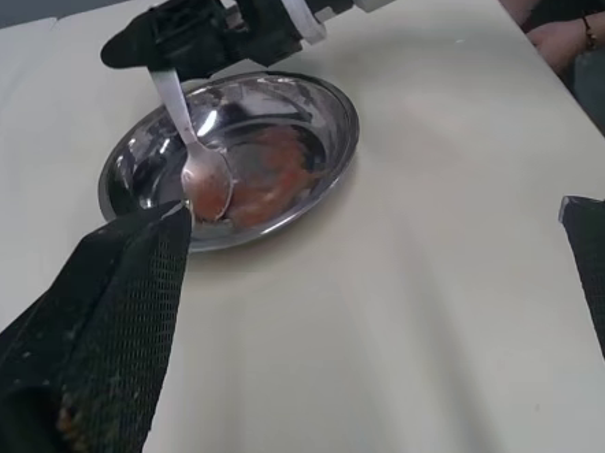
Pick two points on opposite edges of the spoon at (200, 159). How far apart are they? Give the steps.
True size ≈ 8.3 cm
Opposite edges: (177, 75), (217, 219)
Size in the image = √((217 - 177)² + (219 - 75)²) = 149 px
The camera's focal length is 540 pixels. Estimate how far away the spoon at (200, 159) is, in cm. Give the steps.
Distance from the camera = focal length × true size / size in the image = 540 × 8.3 / 149 = 30.1 cm
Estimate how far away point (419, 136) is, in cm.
29.8
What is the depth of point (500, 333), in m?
0.203
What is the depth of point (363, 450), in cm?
18.2
